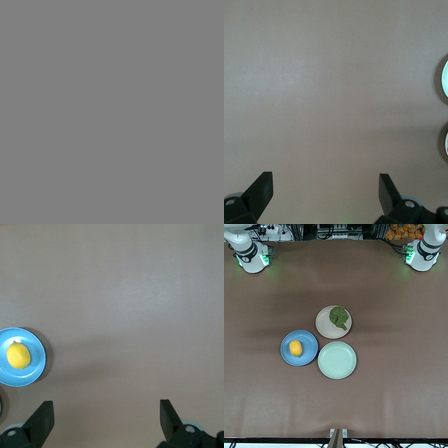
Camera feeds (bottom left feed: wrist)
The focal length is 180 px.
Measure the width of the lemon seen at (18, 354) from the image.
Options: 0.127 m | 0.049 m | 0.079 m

0.079 m

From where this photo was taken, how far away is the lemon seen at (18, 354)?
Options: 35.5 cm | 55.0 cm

55.0 cm

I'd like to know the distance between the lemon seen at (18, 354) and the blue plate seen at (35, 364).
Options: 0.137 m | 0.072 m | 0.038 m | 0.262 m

0.072 m

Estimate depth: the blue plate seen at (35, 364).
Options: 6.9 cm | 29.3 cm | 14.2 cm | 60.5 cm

60.5 cm

